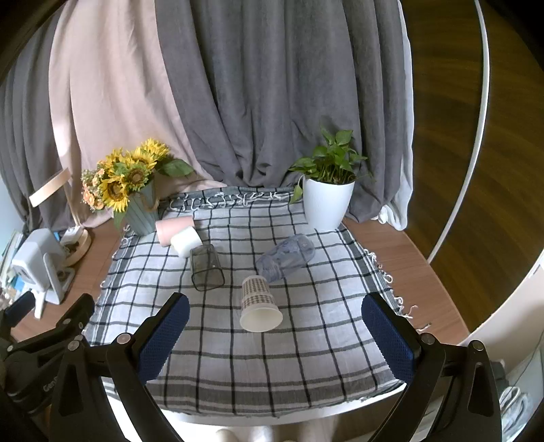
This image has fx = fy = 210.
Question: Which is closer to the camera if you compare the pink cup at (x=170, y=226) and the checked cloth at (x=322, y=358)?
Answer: the checked cloth

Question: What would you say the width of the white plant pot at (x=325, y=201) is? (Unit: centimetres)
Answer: 11.9 cm

